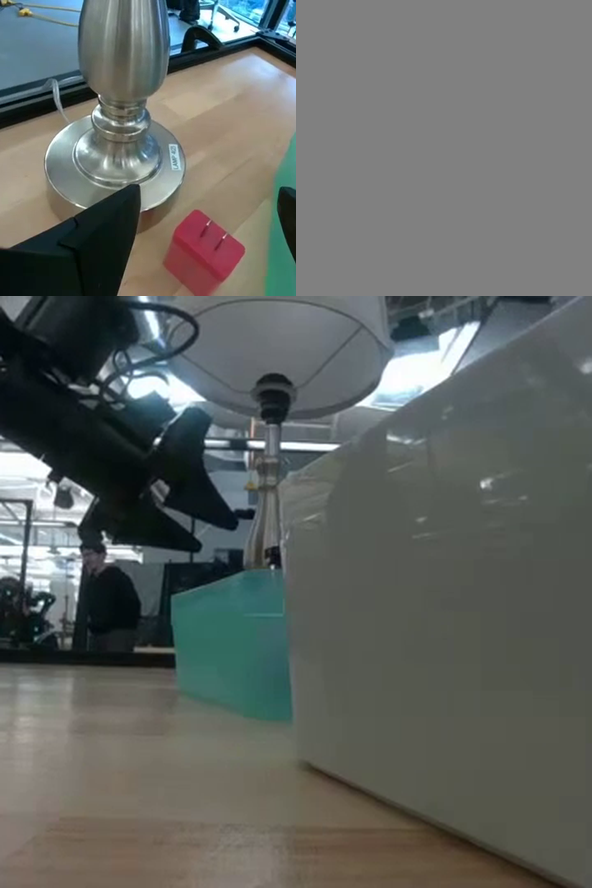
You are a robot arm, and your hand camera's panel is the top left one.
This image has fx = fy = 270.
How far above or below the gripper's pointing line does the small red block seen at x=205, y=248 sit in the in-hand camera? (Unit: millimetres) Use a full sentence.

On the wrist cam picture, the small red block seen at x=205, y=248 is away from where the fingers aim, vertically, by 66 mm down.

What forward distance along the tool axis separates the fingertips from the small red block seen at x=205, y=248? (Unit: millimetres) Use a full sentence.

The small red block seen at x=205, y=248 lies ahead of the gripper tips, along the gripper axis, by 48 mm.

